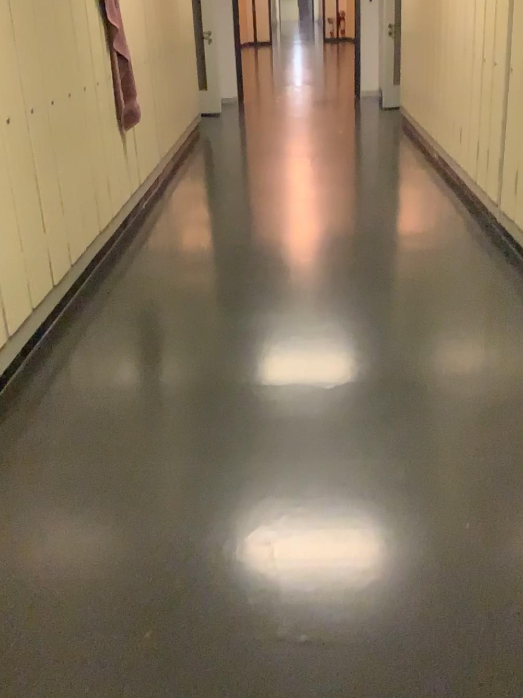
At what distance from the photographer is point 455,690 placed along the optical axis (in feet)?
5.82

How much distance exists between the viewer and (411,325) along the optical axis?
372cm

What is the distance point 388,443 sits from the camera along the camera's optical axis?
2.77 meters

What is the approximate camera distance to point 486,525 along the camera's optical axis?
91.4 inches

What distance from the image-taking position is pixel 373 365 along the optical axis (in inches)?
132

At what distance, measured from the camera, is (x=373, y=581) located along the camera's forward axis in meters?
2.13

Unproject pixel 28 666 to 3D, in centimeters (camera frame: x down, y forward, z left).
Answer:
(72, 191, 53)

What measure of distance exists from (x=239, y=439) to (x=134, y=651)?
1.01m

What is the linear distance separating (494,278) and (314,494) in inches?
85.7

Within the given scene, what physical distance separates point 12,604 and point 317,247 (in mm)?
3200

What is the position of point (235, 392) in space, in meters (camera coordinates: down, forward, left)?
(0.17, 3.18, 0.10)

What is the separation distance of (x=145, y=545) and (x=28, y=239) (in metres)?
1.75

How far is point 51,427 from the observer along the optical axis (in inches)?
118

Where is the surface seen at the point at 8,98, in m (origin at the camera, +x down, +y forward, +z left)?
(-1.00, 3.35, 1.01)

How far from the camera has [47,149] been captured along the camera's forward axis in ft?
12.9

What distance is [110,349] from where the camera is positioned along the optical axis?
3.63 meters

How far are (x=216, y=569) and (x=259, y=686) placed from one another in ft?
1.44

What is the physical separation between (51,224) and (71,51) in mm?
1111
